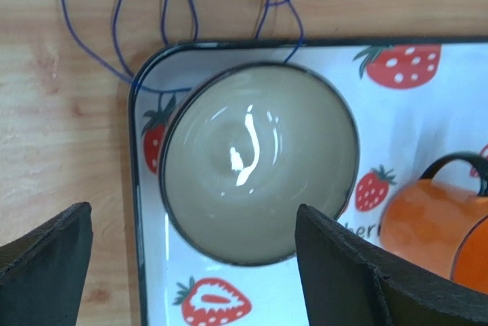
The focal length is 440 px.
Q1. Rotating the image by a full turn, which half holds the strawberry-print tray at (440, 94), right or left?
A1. right

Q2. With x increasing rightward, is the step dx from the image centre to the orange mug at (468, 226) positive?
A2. yes

